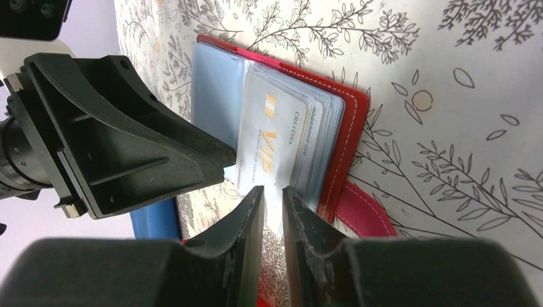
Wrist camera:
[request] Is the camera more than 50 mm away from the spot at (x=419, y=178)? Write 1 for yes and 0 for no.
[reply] 1
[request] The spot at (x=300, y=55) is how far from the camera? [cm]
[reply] 14.1 cm
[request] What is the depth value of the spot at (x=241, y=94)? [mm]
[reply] 180 mm
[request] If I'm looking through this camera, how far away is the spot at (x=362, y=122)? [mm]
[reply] 117 mm
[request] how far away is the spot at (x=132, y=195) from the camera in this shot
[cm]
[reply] 18.1 cm
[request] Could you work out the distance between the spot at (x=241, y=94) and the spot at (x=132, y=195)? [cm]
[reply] 9.7 cm
